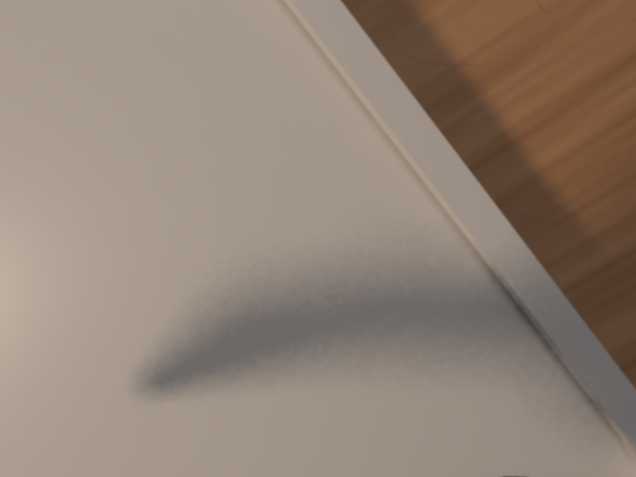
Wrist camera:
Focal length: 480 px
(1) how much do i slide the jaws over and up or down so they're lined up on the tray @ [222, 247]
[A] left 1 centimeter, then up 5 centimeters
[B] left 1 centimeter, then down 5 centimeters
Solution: A
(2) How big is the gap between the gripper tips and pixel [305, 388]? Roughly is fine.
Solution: 3 centimeters
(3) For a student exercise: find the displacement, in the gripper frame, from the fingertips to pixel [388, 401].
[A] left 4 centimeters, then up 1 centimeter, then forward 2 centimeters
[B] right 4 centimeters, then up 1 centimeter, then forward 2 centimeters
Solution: B
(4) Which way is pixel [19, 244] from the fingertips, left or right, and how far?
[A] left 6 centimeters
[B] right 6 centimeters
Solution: A
